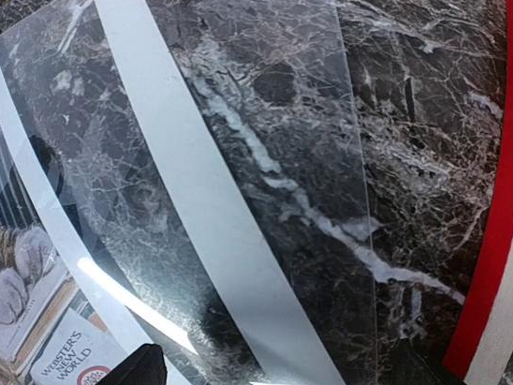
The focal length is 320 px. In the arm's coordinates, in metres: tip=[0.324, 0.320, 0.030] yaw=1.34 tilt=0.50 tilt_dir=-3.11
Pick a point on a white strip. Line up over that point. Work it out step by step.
White strip: pixel (247, 277)
Going straight down, the gripper lands at: (285, 343)
Gap right in the picture ≈ -0.013 m
Gap up in the picture ≈ 0.026 m
Picture right, in the arm's axes = (cos(yaw), sin(yaw)) = (cos(1.34), sin(1.34)) = (0.229, 0.973)
Picture up, in the arm's axes = (-sin(yaw), cos(yaw)) = (-0.973, 0.229)
Move = gap right × picture right + gap up × picture up = -0.013 × (0.229, 0.973) + 0.026 × (-0.973, 0.229) = (-0.028, -0.007) m
Target = tip + move = (0.324, 0.320) + (-0.028, -0.007) = (0.296, 0.313) m
Distance to move = √((-0.028)² + (-0.007)²) = 0.029 m
Already lined up (within 0.02 m)? 0.029 ≥ 0.02, so no
